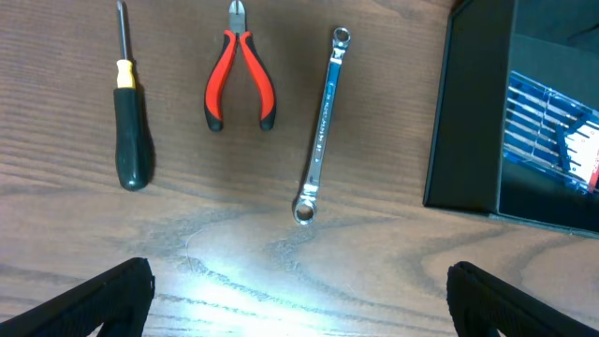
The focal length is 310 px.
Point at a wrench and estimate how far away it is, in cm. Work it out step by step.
Location: (304, 205)
Edge pixels: (301, 224), (341, 27)
Size in the image = √((341 - 301)² + (224 - 27)²) = 201 px
Real size ≈ 16.9 cm
Distance from the camera = focal length · real size / size in the image = 310 · 16.9 / 201 = 26.1 cm
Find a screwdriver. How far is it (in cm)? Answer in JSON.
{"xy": [134, 143], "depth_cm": 21.8}
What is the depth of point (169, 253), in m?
0.233
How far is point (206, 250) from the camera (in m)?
0.237
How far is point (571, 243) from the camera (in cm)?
27.9
